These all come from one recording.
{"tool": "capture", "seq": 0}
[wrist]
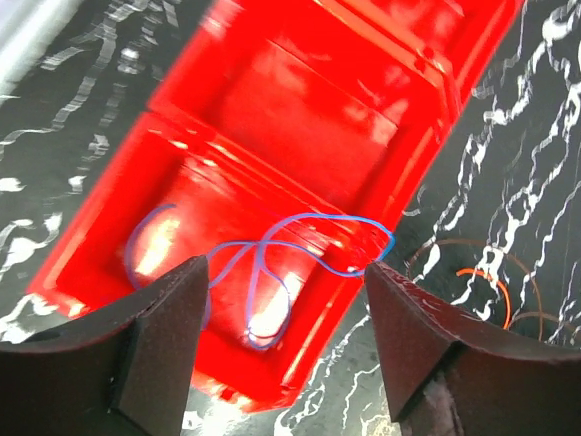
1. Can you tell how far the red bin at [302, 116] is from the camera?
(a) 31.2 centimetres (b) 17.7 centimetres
a
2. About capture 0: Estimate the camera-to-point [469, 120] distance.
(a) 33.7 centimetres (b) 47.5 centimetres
a
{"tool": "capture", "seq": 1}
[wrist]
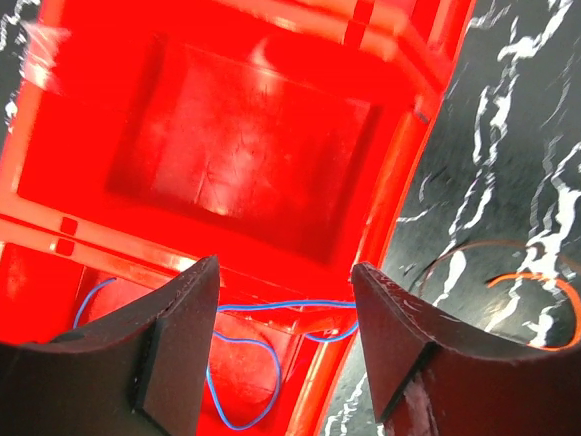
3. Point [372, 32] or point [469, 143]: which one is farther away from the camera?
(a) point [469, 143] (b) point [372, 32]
a
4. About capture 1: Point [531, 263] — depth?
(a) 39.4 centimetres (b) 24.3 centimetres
b
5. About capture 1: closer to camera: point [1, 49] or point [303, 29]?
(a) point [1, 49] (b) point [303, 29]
b
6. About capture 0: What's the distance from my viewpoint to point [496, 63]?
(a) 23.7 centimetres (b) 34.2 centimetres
b
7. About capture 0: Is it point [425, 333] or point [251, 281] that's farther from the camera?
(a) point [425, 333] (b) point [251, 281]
b
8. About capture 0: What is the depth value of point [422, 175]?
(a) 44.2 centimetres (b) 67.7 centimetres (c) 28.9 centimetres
c
